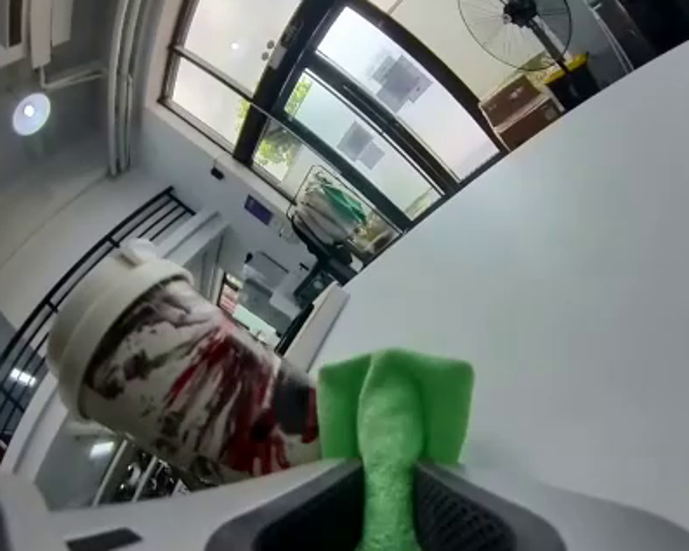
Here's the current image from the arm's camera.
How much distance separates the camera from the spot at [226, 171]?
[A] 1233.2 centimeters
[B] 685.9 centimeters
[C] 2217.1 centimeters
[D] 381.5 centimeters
D
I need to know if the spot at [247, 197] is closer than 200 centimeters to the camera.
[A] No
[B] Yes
A
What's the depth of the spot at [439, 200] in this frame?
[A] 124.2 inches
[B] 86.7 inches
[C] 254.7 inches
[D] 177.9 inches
A
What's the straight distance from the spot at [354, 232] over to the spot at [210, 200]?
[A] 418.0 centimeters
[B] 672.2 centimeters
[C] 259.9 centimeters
C
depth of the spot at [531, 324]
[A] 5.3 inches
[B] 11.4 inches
A
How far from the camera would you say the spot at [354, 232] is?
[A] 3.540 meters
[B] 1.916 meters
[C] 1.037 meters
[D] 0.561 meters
A
